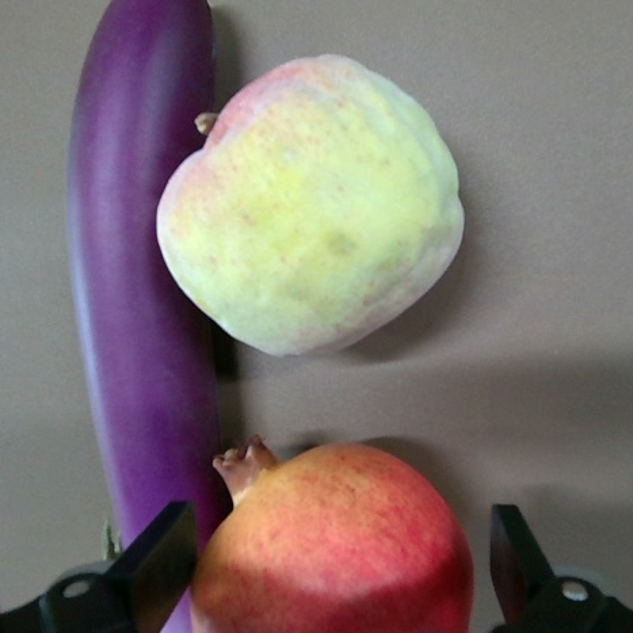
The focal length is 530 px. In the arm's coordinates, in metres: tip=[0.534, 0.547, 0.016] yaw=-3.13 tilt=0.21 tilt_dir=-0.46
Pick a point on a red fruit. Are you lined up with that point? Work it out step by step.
Red fruit: pixel (340, 549)
Spot straight below the gripper: (348, 518)
Gap right in the picture ≈ 0.009 m
Gap up in the picture ≈ 0.010 m, after correcting for the viewing angle (in raw pixels, the point is below the landing spot)
Picture right, in the arm's axes = (cos(yaw), sin(yaw)) = (cos(-3.13), sin(-3.13)) = (-1.000, -0.012)
Picture up, in the arm's axes = (-sin(yaw), cos(yaw)) = (0.012, -1.000)
Move = gap right × picture right + gap up × picture up = 0.009 × (-1.000, -0.012) + 0.010 × (0.012, -1.000) = (-0.009, -0.010) m
Target = tip + move = (0.534, 0.547) + (-0.009, -0.010) = (0.525, 0.537) m
Length of the move = √((-0.009)² + (-0.010)²) = 0.013 m
Lined up (within 0.02 m)? 0.013 < 0.02, so yes
